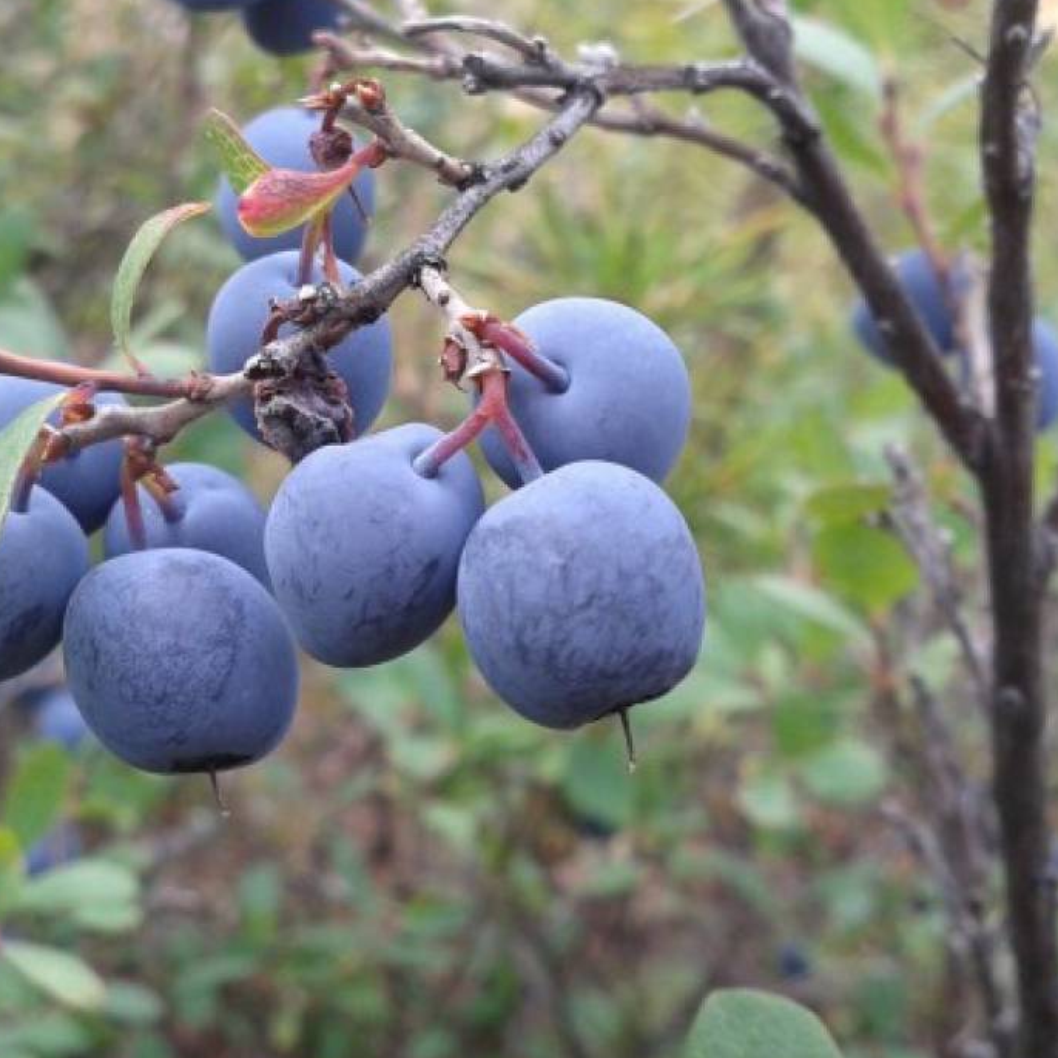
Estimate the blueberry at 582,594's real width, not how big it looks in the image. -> Roughly 0.010m.
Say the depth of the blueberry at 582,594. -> Roughly 0.099m.
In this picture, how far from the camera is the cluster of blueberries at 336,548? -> Roughly 0.102m.
